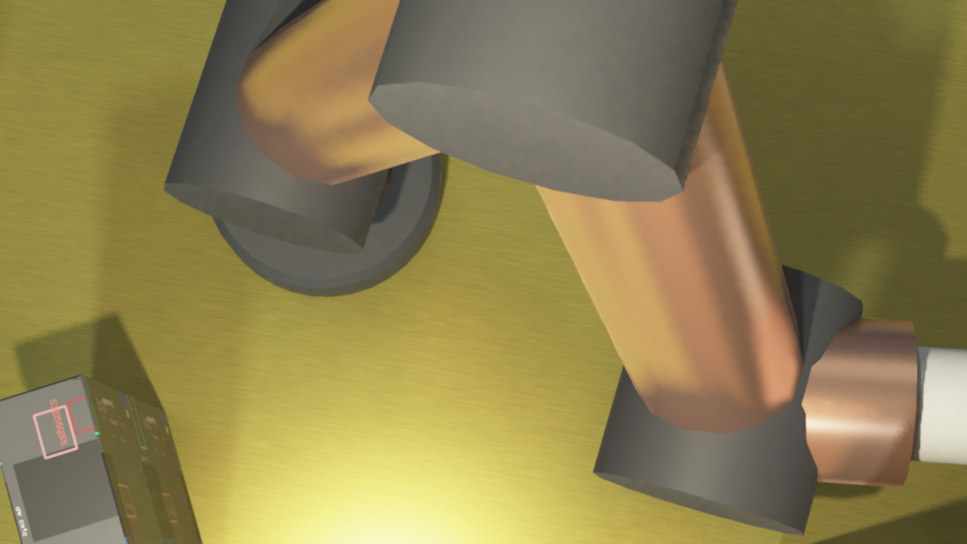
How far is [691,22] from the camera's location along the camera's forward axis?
0.429 meters

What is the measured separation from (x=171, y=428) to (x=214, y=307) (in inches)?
2.48

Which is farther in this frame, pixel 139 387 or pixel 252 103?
pixel 139 387

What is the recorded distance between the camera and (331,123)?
58.1 cm

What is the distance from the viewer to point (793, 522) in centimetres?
65.4

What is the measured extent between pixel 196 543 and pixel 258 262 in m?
0.136

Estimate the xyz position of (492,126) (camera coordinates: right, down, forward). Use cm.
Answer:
(0.2, -3.8, 44.2)

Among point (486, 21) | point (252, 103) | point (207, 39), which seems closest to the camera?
point (486, 21)

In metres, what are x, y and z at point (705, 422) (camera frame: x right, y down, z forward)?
(0.083, 0.056, 0.635)

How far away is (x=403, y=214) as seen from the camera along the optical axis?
2.669 feet

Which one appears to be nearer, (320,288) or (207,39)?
(320,288)

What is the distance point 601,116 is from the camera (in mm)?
414

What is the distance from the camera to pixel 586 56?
412 millimetres

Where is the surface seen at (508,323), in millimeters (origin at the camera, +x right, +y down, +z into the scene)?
(13, 26, 840)

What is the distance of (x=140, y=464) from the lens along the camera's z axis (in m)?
0.726

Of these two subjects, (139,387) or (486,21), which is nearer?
(486,21)

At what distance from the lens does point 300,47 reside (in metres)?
0.592

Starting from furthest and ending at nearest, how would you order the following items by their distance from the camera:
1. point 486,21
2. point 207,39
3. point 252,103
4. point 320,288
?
point 207,39 > point 320,288 > point 252,103 > point 486,21

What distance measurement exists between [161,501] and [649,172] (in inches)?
14.93

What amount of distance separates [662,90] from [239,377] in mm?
455

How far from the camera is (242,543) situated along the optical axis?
82.2 cm

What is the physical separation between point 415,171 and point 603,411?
0.490 feet

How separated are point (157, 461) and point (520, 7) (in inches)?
16.35
